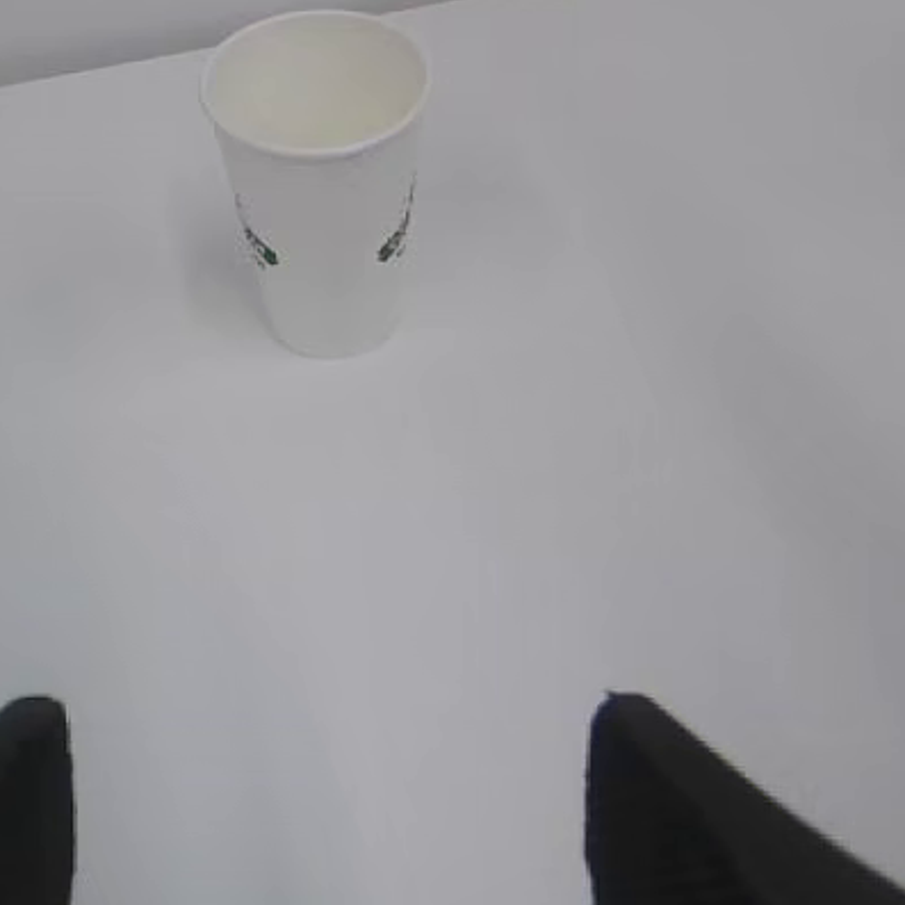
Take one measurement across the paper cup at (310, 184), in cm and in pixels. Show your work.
Actual size ≈ 6.8 cm
Endpoints: (231, 184), (413, 184)
Apparent size = 413 - 231 = 182 px
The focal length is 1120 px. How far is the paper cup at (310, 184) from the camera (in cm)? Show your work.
Depth = focal length × actual size / apparent size = 1120 × 6.8 / 182 = 41.8 cm
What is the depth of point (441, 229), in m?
0.53
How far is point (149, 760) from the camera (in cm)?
37.6
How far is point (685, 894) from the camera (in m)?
0.09
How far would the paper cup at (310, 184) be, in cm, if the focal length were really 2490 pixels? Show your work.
Depth = focal length × actual size / apparent size = 2490 × 6.8 / 182 = 93.0 cm
